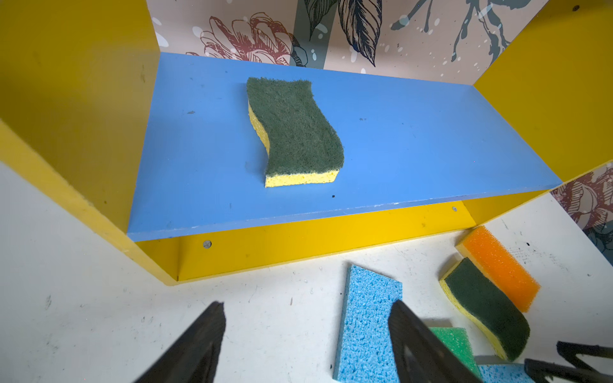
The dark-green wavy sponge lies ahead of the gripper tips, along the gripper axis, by 13.2 cm.
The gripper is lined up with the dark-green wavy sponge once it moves 0.6 cm to the left and 4.6 cm up.
